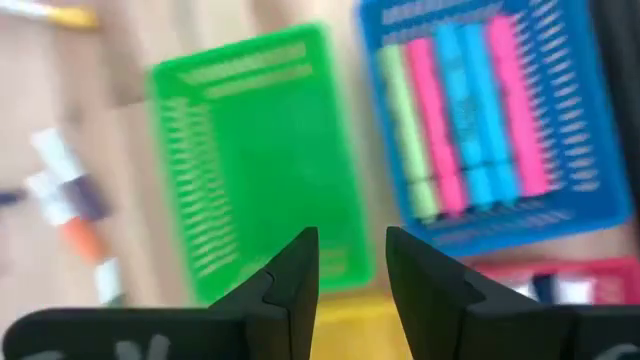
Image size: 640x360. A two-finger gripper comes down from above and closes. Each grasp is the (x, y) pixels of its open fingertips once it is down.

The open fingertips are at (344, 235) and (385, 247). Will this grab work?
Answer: Yes

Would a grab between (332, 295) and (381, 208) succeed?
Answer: No

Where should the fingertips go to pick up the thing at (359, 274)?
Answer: [[334, 233], [394, 250]]

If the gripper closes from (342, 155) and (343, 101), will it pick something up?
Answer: No

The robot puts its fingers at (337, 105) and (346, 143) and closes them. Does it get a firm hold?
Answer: No

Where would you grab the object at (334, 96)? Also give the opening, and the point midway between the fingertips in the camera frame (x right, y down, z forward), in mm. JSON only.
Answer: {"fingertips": [[323, 128], [361, 120]], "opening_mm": 27, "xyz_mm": [15, -38, 220]}

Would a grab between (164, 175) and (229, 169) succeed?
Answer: Yes

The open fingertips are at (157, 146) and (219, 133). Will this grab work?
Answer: Yes

